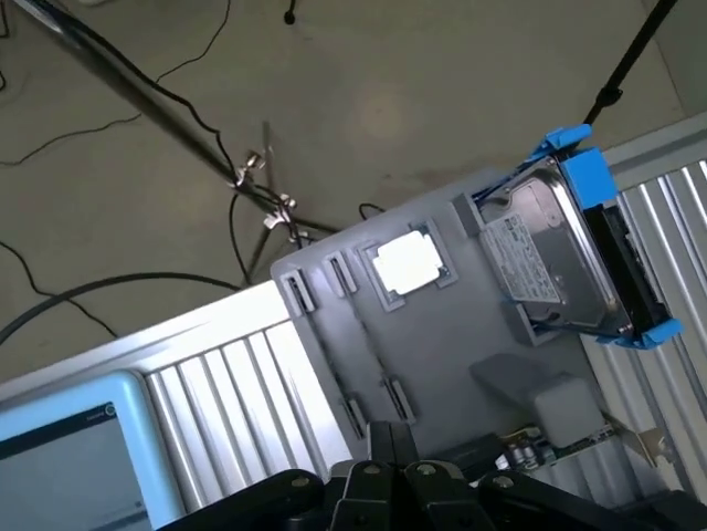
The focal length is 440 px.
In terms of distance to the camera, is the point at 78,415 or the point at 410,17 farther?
the point at 410,17

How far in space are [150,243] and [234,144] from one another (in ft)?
1.217

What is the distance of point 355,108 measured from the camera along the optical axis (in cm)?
125.2

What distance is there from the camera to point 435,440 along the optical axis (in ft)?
1.149

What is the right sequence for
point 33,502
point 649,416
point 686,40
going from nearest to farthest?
1. point 33,502
2. point 649,416
3. point 686,40

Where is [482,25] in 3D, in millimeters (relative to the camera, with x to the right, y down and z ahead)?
(381, -719, 1267)

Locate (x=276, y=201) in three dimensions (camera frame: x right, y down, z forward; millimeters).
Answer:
(-145, -132, 834)

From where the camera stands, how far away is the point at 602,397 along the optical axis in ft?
1.188

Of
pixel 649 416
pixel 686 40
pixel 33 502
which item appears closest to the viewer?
pixel 33 502

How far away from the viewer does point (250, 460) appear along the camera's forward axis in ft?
1.185

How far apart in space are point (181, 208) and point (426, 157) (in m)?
0.715

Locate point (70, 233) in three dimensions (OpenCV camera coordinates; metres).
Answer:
(-0.810, -0.105, 1.236)

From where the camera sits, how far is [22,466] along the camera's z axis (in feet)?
1.082

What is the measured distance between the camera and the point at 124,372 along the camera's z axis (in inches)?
13.27

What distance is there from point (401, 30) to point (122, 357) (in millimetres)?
1238

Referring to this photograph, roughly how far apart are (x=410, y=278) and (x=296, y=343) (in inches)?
4.32

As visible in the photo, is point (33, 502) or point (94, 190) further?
point (94, 190)

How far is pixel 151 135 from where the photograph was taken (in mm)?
1252

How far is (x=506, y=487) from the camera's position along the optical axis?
0.099m

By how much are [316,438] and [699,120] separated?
42.9cm

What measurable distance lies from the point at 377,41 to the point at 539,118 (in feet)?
1.713

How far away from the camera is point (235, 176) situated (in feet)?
1.773

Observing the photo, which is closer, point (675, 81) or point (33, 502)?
point (33, 502)
